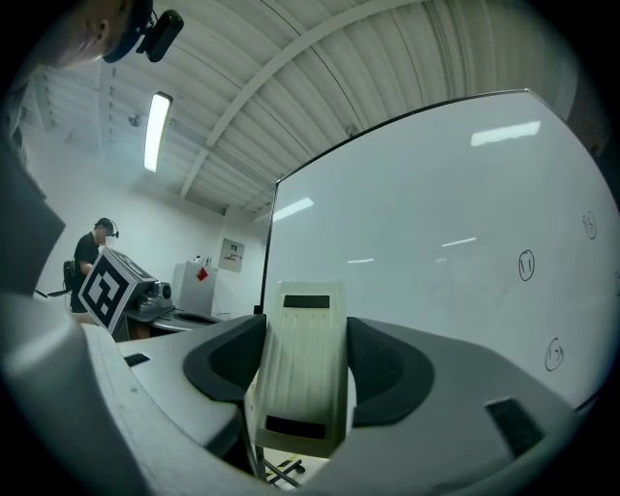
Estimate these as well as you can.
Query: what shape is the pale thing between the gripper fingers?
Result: it's a long rectangular block shape.
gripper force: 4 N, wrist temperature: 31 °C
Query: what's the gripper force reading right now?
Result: 4 N
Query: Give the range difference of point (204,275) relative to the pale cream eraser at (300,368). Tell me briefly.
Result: Depth-wise, point (204,275) exceeds the pale cream eraser at (300,368) by 1646 mm.
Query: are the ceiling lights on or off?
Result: they're on
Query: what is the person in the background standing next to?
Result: they're standing next to a box with a black and white square marker on it.
